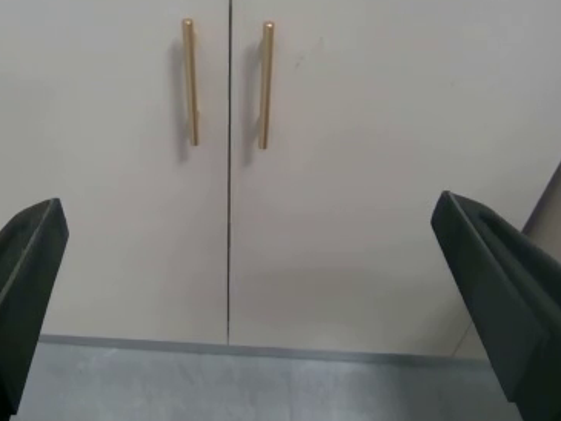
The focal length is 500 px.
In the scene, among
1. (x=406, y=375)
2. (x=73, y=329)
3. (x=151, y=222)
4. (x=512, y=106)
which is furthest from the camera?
(x=406, y=375)

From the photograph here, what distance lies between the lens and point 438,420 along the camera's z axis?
3.133 feet

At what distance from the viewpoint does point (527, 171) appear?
0.669 m

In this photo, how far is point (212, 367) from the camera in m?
0.973

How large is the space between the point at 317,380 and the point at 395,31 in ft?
2.237

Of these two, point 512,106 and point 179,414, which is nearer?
point 512,106

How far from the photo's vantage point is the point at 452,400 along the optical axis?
0.988 m

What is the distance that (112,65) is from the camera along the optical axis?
1.780ft

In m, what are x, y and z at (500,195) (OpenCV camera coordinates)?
(0.282, -0.018, 0.694)

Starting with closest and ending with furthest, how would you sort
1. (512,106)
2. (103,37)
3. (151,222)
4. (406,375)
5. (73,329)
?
(103,37) → (512,106) → (151,222) → (73,329) → (406,375)

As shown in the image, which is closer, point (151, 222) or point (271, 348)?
point (151, 222)

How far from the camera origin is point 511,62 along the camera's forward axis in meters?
0.568

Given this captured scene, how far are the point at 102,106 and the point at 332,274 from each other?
1.389 ft

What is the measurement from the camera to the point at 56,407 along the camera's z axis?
2.884 feet

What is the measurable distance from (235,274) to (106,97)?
34.3cm

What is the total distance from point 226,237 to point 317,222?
13.2cm

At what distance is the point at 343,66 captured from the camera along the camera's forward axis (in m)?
0.560

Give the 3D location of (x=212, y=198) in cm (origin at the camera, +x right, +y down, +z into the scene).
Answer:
(-9.5, -1.6, 67.9)

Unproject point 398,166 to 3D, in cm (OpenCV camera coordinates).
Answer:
(14.4, -5.5, 65.6)

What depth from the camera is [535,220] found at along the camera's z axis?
2.440 ft

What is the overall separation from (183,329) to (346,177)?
0.421 m

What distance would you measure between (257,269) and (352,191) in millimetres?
200

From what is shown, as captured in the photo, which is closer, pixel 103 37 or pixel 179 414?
pixel 103 37
